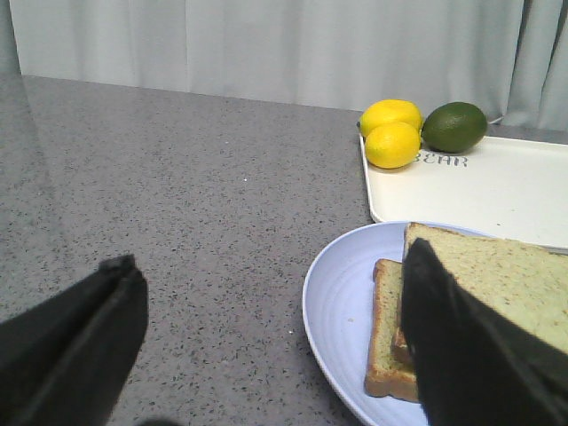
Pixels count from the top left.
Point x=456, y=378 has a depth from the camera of 9 cm.
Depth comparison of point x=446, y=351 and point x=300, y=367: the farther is point x=300, y=367.
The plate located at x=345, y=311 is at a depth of 32 cm.
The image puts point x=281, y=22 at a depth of 67 cm.
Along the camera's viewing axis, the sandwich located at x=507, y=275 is 30 cm out.
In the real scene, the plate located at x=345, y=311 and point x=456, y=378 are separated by 24 cm, point to point.
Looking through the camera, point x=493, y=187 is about 52 cm away.
